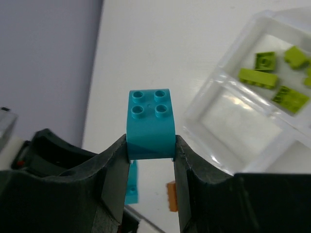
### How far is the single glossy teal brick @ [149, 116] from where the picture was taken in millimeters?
134 mm

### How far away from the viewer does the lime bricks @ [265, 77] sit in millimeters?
325 mm

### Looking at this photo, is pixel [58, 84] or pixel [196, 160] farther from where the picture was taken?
pixel [58, 84]

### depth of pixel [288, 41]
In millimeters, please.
321 mm

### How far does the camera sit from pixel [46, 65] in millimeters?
634 mm

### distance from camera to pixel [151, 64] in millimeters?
531 mm

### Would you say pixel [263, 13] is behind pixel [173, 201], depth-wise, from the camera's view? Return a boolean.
false

